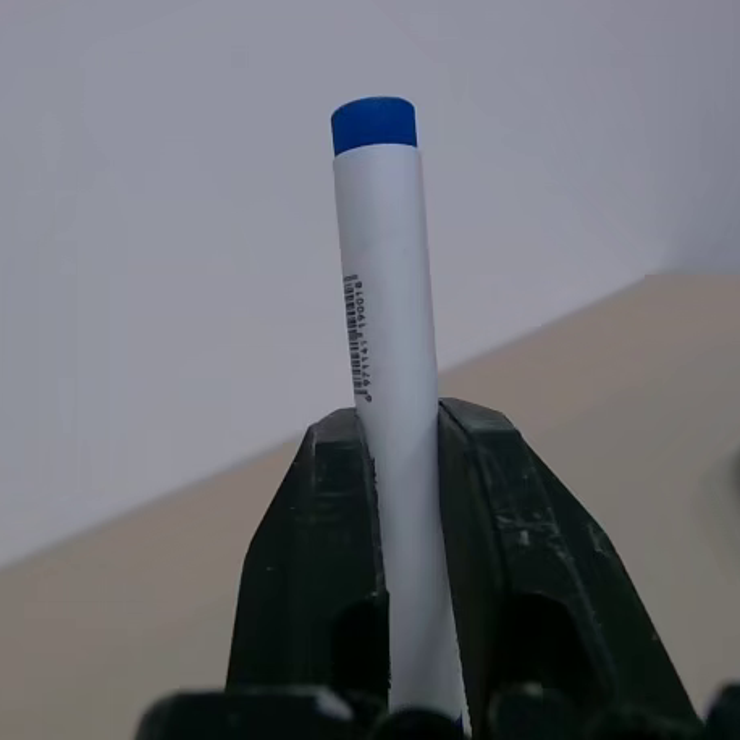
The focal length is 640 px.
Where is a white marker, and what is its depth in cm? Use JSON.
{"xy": [378, 189], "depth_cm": 9.2}
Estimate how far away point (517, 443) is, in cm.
7.8
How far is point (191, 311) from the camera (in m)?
0.561
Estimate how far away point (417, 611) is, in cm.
9.0
